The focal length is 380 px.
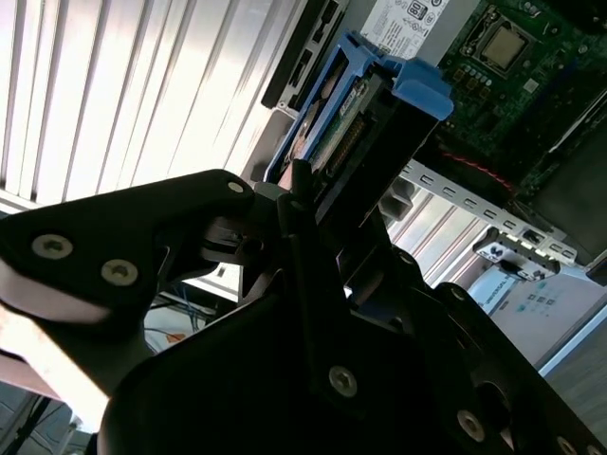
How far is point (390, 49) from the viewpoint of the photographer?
26.5 cm

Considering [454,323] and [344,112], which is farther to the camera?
[344,112]

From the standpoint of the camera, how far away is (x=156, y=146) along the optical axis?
1.540 ft

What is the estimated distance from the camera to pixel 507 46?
383 millimetres

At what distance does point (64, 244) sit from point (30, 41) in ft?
1.54

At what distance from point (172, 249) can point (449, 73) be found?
0.40m

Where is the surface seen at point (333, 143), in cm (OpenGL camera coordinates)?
(1.2, 3.1, -14.4)

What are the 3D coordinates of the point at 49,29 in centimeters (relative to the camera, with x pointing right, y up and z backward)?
(-27.2, 21.1, -40.0)

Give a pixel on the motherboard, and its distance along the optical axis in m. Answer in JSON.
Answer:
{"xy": [512, 57], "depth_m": 0.389}

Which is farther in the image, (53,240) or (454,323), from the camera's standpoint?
(454,323)

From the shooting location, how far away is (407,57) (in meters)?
0.27

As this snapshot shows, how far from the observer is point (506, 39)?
0.38 metres

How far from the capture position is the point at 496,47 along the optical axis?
38.3 centimetres

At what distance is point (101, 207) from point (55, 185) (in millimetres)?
514

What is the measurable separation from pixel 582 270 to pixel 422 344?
1.186 ft

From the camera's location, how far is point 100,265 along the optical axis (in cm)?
6.9

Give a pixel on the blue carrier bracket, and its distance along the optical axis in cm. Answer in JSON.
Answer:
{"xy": [416, 86], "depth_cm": 10.7}

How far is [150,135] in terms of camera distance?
461 millimetres

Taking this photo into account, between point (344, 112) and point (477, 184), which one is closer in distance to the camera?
point (344, 112)
